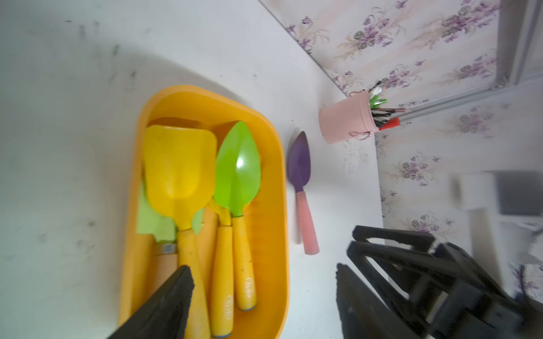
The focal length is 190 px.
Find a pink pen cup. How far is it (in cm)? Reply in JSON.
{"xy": [346, 119], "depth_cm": 42.9}
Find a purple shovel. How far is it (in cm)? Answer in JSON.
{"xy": [298, 161], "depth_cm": 37.8}
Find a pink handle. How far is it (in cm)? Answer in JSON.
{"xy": [304, 213], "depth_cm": 34.7}
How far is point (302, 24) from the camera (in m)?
0.46
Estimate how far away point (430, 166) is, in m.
0.72
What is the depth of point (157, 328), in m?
0.07
